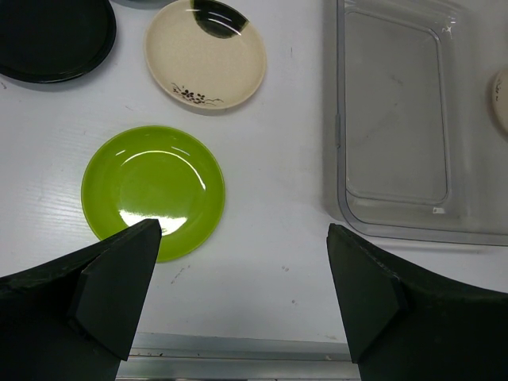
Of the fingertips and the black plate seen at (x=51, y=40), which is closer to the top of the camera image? The black plate seen at (x=51, y=40)
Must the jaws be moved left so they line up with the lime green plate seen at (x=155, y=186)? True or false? True
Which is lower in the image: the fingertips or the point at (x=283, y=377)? The point at (x=283, y=377)
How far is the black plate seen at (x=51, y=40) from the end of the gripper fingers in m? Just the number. 0.351
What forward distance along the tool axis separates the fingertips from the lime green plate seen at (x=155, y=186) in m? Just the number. 0.147
